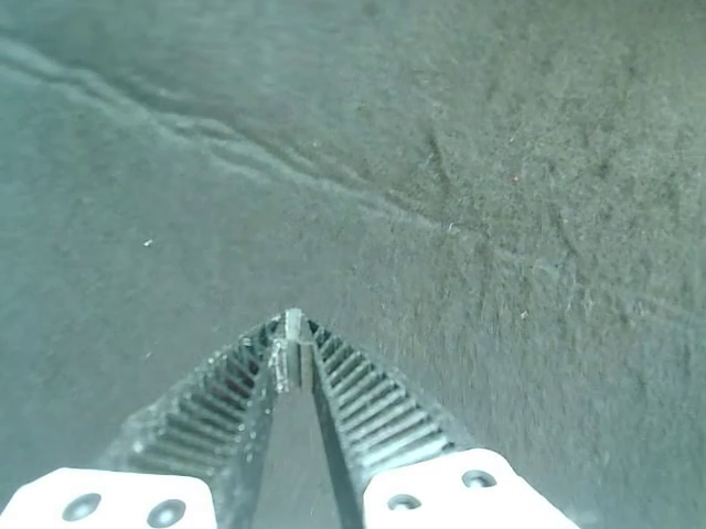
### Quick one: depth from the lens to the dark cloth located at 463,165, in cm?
19.7

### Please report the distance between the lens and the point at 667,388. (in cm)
21.8

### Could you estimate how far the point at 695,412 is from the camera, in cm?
22.1

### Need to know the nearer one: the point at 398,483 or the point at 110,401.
point at 398,483

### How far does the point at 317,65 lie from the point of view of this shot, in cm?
18.4

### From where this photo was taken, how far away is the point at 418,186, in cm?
19.5

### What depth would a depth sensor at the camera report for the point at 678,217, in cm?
21.1

